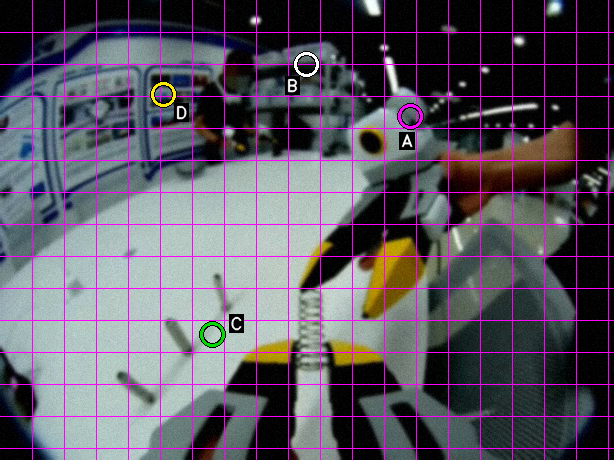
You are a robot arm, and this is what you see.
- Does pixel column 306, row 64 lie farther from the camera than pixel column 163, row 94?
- Yep
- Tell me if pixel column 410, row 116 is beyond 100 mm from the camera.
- Yep
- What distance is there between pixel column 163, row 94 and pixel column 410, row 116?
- Approx. 2476 mm
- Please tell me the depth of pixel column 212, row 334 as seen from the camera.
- Approx. 230 mm
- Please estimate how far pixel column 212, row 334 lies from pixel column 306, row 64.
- Approx. 2573 mm
